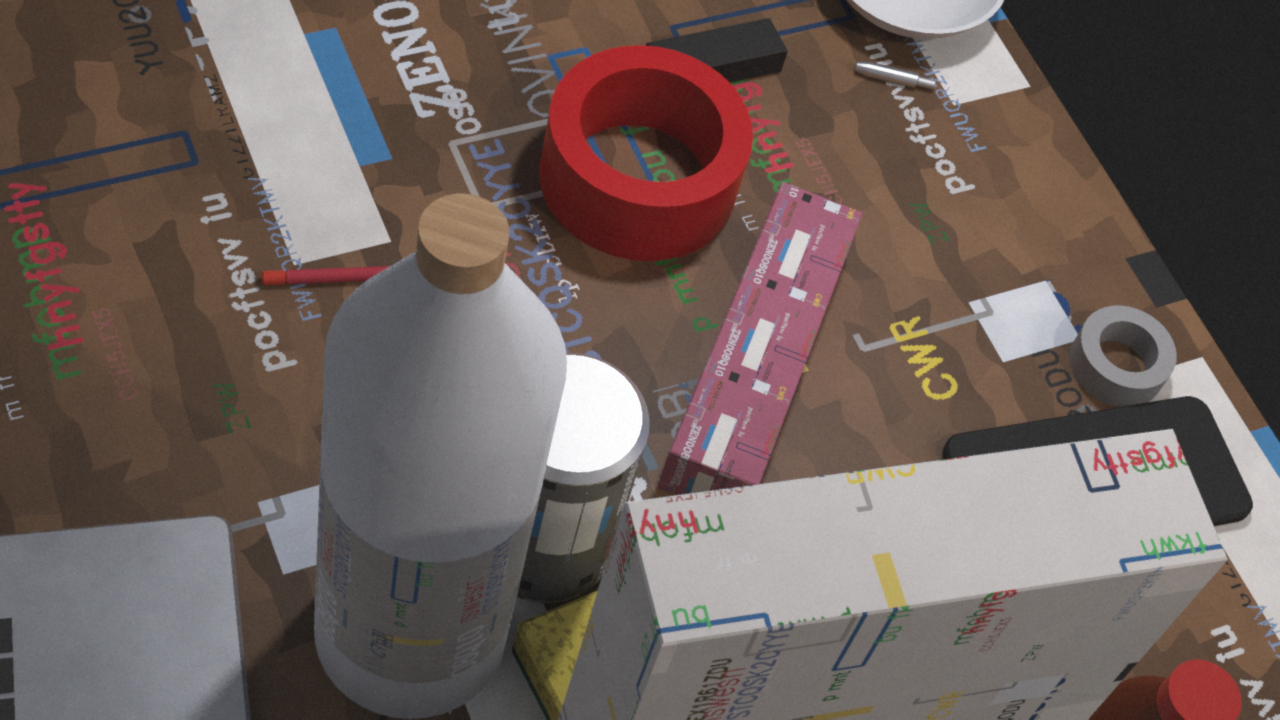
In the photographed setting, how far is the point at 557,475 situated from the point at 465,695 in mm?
126

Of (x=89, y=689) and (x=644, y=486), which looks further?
(x=644, y=486)

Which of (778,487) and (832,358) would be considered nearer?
(778,487)

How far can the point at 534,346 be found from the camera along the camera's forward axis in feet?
2.299

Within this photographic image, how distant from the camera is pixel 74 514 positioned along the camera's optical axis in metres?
0.921

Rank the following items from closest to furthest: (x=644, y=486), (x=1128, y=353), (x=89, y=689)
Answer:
(x=89, y=689)
(x=644, y=486)
(x=1128, y=353)

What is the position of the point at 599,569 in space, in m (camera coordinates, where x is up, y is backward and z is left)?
(-0.097, -0.924, 0.019)

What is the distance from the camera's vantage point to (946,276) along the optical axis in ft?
3.525

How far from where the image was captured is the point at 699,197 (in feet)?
3.334

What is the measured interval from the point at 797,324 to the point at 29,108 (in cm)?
41.7

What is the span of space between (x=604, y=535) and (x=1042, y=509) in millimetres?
280

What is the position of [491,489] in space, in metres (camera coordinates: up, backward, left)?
(-0.047, -0.725, 0.054)

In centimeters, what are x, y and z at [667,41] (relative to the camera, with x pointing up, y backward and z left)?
(17.8, -111.0, -1.5)

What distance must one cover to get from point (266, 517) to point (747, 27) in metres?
0.401

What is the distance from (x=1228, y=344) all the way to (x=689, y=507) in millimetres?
1411

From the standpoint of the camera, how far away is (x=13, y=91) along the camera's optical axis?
1046 millimetres

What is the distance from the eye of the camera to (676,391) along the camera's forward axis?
1.008m

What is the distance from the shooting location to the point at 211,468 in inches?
37.18

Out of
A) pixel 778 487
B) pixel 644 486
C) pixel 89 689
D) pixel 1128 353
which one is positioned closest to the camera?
pixel 778 487

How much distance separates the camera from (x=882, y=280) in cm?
106.6

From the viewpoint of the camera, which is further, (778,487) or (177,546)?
(177,546)

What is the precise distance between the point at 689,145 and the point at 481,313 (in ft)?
1.441

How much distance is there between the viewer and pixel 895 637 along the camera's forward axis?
64.5 centimetres
